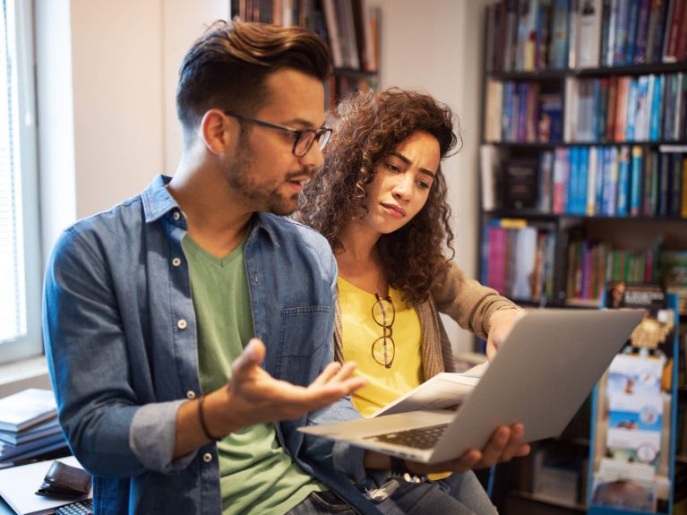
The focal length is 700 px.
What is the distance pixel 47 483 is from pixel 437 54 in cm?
259

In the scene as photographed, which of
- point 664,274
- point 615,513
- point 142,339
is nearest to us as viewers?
point 142,339

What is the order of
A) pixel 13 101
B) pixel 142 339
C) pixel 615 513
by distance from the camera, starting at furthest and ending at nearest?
pixel 615 513 > pixel 13 101 > pixel 142 339

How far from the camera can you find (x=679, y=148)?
2.97 metres

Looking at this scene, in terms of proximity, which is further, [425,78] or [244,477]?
[425,78]

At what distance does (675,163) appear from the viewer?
117 inches

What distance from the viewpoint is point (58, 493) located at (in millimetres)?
1399

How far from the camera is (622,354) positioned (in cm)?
265

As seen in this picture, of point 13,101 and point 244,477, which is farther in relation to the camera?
point 13,101

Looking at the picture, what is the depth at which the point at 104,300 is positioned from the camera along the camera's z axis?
109 centimetres

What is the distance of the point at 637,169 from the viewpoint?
3.05 metres

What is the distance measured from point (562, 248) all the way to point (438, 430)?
2252 mm

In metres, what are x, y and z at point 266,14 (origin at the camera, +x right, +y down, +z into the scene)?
(-0.27, -0.84, 2.43)

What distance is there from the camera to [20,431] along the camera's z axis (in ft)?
5.13

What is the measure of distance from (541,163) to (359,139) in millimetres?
1832

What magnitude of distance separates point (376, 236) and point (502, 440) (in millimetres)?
755

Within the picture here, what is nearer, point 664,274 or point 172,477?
point 172,477

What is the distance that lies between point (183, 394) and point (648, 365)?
2.03 meters

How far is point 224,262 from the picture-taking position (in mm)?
1243

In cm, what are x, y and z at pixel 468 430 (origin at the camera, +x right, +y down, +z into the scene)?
(18, 25, 102)

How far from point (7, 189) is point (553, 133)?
237 centimetres

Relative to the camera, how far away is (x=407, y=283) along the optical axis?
1730 mm

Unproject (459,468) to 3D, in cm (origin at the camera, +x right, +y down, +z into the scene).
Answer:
(19, 34, 111)
